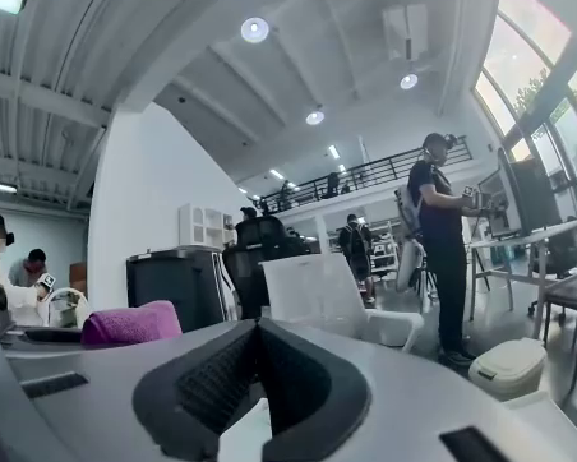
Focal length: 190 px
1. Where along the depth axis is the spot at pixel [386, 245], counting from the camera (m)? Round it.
5.02 meters
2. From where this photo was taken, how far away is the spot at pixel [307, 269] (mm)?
969 millimeters
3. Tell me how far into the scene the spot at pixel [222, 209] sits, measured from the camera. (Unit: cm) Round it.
320 centimeters
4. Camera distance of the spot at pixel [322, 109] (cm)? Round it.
518 centimeters
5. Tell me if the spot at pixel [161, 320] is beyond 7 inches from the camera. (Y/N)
N
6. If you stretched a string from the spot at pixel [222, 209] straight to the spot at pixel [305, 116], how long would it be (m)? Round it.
4.22 meters
